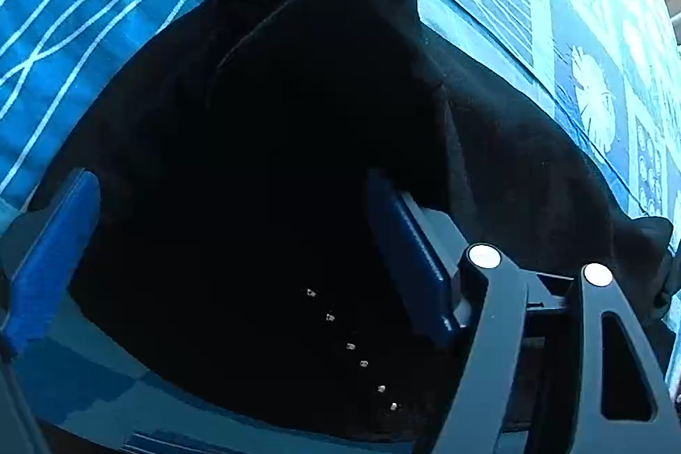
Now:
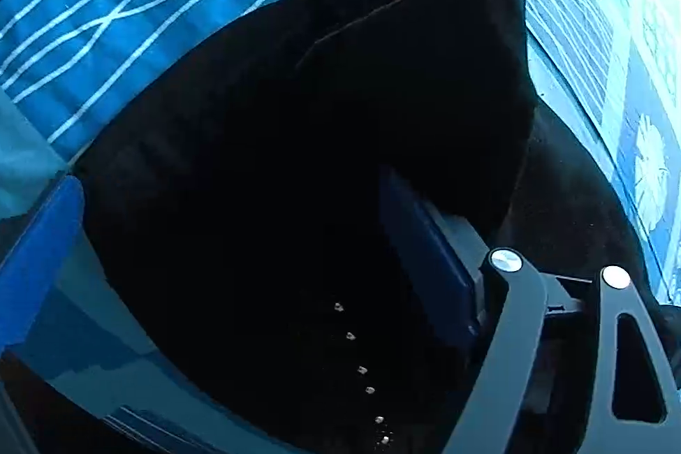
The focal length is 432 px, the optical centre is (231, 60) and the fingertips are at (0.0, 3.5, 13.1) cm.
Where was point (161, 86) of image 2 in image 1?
[93, 118]
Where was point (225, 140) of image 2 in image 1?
[163, 159]
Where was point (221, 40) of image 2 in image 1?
[141, 62]
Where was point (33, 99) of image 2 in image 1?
out of view
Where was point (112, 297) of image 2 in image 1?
[96, 331]
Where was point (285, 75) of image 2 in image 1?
[206, 84]
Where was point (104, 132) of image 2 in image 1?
[48, 173]
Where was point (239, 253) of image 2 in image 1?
[201, 263]
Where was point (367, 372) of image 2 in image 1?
[356, 350]
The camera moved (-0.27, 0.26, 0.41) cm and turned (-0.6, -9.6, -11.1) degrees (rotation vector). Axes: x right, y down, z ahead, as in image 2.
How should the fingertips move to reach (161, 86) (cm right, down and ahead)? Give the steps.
Same point in image 1: (93, 118)
Lens distortion: small
Without the rotation = (93, 118) rotated by (0.6, 9.6, 11.1) degrees = (161, 92)
Shift in y = 92 − 86 = 6 px, too small to triangulate
Estimated depth ≈ 15.7 cm
Right of the camera = (x − centre x) × depth / focal length = (161 − 231) × 15.7 / 432 = -2.5 cm
Down from the camera = (y − centre y) × depth / focal length = (86 − 60) × 15.7 / 432 = 0.9 cm
From the fingertips = (right, down, depth) − fingertips = (-2.5, 0.9, 15.7) − (0.0, 3.5, 13.1) = (-2.5, -2.6, 2.6) cm
Is that point where the fingertips would close? no
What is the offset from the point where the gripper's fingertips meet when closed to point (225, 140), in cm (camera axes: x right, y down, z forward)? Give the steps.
Same point in image 1: (163, 159)
Lens distortion: small
Without the rotation = (163, 159) rotated by (0.6, 9.6, 11.1) degrees = (219, 145)
Shift in x = 219 − 225 = -6 px, too small to triangulate
Estimated depth ≈ 15.3 cm
Right of the camera = (x − centre x) × depth / focal length = (225 − 231) × 15.3 / 432 = -0.2 cm
Down from the camera = (y − centre y) × depth / focal length = (140 − 60) × 15.3 / 432 = 2.8 cm
From the fingertips = (right, down, depth) − fingertips = (-0.2, 2.8, 15.3) − (0.0, 3.5, 13.1) = (-0.2, -0.7, 2.2) cm
Is that point where the fingertips would close? no
